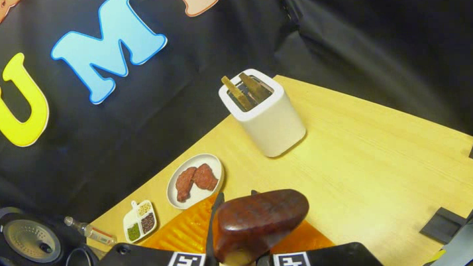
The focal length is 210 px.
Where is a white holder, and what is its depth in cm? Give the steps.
Location: (271, 123)
Opposite edges: (242, 126), (286, 94)
Apparent size = sqrt((286 - 242)^2 + (126 - 94)^2) = 54 px
Actual size: about 11.3 cm
Distance = focal length * actual size / apparent size = 210 * 11.3 / 54 = 43.9 cm
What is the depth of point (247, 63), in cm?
87.1
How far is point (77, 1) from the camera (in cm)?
50.1
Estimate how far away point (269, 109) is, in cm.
40.9
